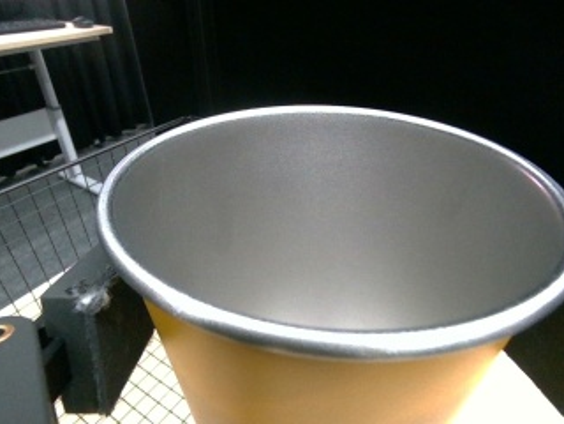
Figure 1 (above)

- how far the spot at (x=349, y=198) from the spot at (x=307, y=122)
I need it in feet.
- 0.1ft
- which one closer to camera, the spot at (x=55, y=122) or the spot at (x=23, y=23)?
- The spot at (x=23, y=23)
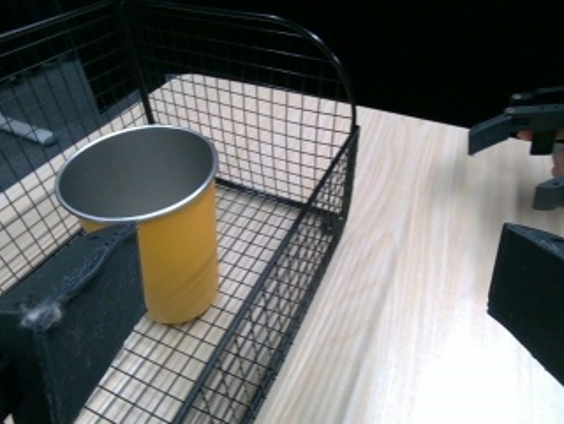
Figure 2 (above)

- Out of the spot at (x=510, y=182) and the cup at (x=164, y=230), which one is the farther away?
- The spot at (x=510, y=182)
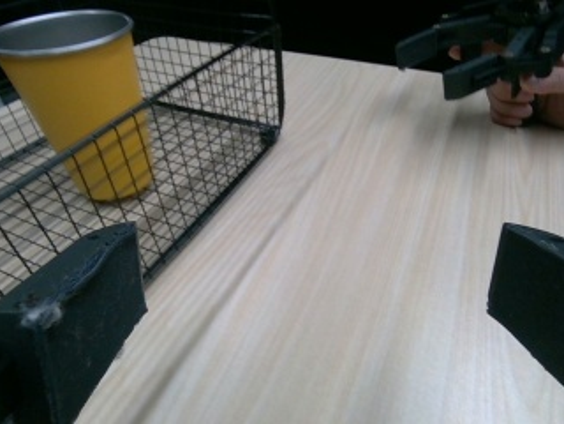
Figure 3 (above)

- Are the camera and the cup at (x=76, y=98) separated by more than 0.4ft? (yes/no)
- Yes
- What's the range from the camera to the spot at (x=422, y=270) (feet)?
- 0.8ft
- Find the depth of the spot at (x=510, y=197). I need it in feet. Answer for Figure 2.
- 1.2ft
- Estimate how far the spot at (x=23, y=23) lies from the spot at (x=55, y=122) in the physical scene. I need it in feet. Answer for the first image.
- 1.4ft
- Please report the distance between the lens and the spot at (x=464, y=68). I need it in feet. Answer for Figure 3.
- 0.9ft
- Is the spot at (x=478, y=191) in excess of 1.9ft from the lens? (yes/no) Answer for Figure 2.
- No
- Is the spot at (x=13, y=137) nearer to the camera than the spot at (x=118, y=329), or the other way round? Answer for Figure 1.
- The spot at (x=118, y=329)
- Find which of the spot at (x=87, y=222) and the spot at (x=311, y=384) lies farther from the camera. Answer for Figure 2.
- The spot at (x=311, y=384)
